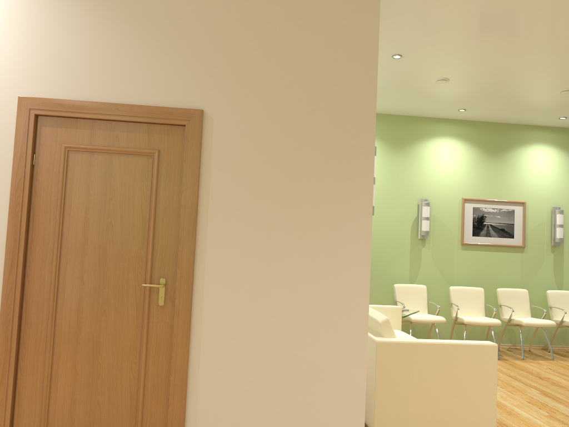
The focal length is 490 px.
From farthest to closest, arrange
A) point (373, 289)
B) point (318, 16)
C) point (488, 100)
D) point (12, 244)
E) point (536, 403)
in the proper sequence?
point (373, 289), point (488, 100), point (536, 403), point (318, 16), point (12, 244)

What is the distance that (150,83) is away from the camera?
286cm

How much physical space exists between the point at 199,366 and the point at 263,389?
386 millimetres

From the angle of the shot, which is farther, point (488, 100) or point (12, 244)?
point (488, 100)

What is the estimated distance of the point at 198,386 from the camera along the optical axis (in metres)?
2.79

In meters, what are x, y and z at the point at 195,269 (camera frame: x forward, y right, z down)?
(2.83, -0.51, 0.32)

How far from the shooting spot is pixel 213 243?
2848 mm

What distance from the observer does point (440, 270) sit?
23.7 ft

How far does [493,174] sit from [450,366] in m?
4.76

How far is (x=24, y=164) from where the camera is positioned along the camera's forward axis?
2.75 metres

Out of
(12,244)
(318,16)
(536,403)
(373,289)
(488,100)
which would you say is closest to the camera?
(12,244)

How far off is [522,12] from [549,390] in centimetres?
368

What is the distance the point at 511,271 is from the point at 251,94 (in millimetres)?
5887

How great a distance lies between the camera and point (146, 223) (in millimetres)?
2825

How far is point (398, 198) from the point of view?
23.7 ft

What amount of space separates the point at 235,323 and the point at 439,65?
384 cm

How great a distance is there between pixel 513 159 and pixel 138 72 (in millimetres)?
6273

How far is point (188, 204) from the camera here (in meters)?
2.83

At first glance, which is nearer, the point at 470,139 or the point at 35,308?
the point at 35,308

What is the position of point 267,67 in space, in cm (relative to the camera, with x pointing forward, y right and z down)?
(294, -10, -87)

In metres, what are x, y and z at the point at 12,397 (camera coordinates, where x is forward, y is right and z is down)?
(2.68, -1.48, 1.00)

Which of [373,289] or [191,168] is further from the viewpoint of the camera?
[373,289]

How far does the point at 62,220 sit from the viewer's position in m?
2.77
